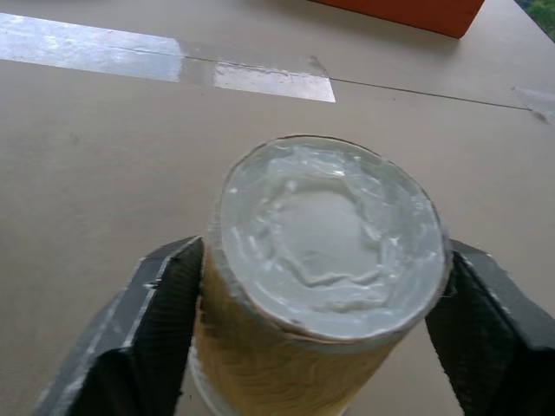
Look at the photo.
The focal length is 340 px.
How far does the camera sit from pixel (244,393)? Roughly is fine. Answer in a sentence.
Pixel (244,393) lies at roughly 0.09 m from the camera.

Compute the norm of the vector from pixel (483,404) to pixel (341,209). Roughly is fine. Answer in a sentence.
Taking depth into account, pixel (483,404) and pixel (341,209) are 0.05 m apart.

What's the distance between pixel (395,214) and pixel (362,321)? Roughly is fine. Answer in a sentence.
The actual distance between pixel (395,214) and pixel (362,321) is close to 0.03 m.

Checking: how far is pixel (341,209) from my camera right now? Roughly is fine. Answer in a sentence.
The depth of pixel (341,209) is 0.08 m.

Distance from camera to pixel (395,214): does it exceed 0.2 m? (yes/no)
No.

